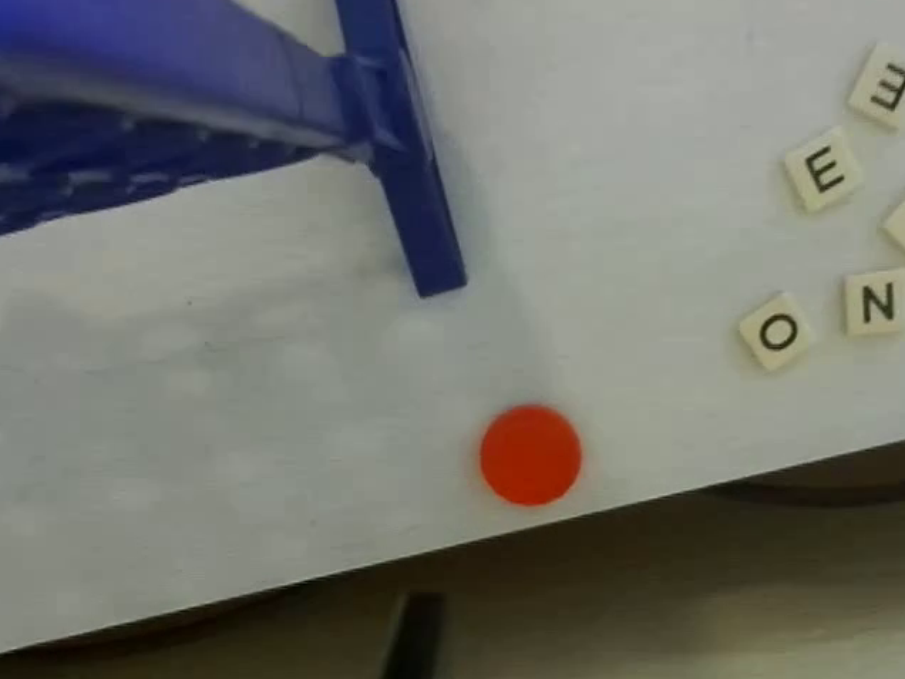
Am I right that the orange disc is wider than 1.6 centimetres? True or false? true
